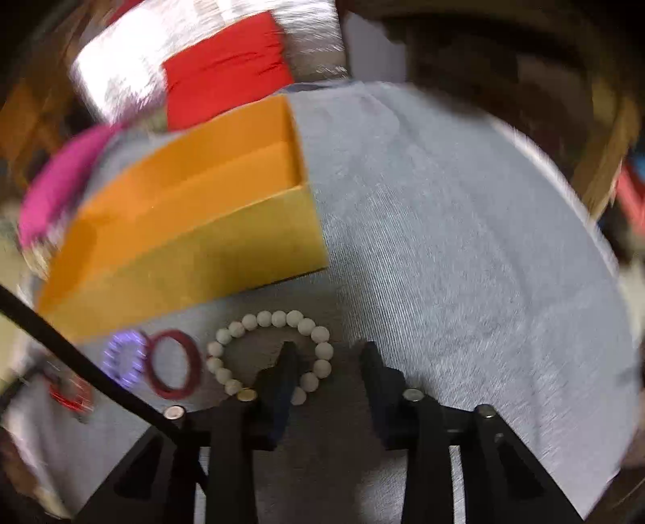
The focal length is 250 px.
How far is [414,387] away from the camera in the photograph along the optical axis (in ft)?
0.365

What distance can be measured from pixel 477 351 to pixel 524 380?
0.127 feet

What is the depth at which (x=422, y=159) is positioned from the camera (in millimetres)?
197

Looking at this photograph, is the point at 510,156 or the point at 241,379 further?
the point at 510,156

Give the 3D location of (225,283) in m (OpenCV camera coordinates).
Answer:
(-0.061, 0.000, 0.142)

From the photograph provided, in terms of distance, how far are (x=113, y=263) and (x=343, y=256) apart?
0.267 m

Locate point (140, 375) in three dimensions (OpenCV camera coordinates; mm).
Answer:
(-136, 67, 135)

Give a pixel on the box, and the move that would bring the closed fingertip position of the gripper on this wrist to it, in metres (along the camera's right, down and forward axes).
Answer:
(194, 258), offset (-0.071, -0.050, -0.011)

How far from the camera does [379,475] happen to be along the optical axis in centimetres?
9.2

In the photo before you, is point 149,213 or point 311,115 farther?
point 311,115

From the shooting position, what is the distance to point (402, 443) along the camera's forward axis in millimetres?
64

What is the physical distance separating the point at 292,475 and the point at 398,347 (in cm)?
8.8

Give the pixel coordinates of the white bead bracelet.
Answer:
(270,351)

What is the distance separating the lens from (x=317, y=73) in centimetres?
63.3

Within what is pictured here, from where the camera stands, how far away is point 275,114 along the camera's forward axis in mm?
224

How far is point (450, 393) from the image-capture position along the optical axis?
0.106 metres

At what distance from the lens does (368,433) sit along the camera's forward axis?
0.104 meters

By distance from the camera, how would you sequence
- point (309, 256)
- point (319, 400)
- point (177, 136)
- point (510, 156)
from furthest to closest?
1. point (177, 136)
2. point (510, 156)
3. point (309, 256)
4. point (319, 400)

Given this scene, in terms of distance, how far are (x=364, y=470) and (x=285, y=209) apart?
5.09 inches
